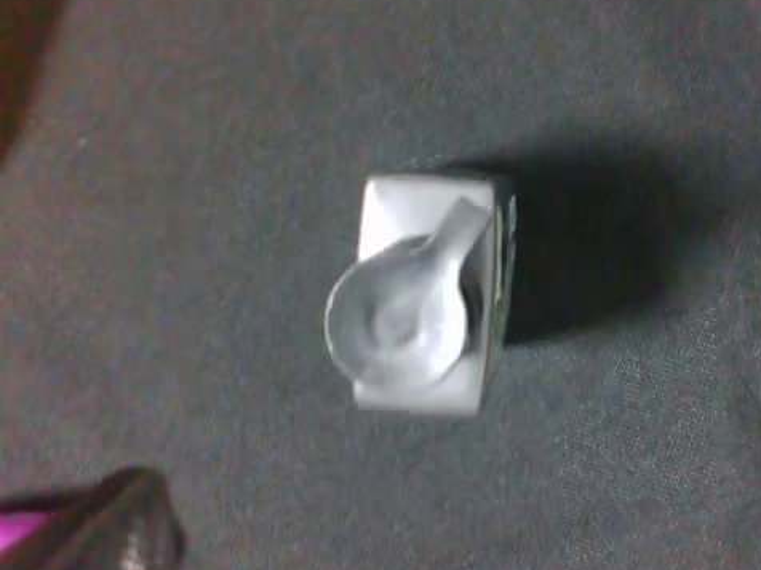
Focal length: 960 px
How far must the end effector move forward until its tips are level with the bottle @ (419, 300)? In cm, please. I'd say 9.5 cm.
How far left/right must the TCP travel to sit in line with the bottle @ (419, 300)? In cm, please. From here, 2.4 cm to the left.
